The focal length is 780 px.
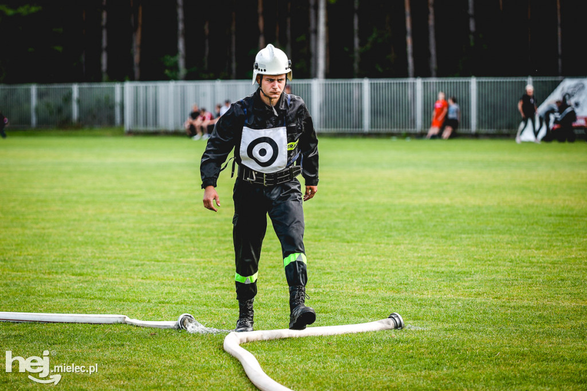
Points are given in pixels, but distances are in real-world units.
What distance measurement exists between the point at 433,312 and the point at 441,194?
840 centimetres

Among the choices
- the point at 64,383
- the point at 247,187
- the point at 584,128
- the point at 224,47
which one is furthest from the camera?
the point at 224,47

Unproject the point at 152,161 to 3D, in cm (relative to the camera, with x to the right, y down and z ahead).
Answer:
(-413, -98, 2295)

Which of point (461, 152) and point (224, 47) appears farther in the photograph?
point (224, 47)

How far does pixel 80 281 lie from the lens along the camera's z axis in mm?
7312

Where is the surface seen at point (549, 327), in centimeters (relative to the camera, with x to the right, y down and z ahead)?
(181, 93, 555)

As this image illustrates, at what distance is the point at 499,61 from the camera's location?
4625 centimetres

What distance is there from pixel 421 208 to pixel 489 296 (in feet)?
19.2

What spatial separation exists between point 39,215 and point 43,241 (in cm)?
240

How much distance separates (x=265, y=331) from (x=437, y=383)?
133 cm

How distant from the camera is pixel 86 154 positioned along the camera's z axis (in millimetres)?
26531

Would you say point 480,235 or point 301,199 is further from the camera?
point 480,235

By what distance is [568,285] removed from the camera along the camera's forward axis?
22.7ft

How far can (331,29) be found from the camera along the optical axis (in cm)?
6519

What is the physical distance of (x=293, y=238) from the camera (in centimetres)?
546

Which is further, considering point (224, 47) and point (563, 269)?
point (224, 47)

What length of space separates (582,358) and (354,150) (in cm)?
2328

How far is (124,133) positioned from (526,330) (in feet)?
128

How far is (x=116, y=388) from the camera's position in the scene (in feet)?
14.1

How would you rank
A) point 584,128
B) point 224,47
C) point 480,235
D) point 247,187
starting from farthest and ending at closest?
point 224,47
point 584,128
point 480,235
point 247,187

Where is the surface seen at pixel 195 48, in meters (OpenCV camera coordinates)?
(-8.75, -13.09, 69.88)

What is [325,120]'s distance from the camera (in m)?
38.7

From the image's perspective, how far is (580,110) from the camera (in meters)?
31.7
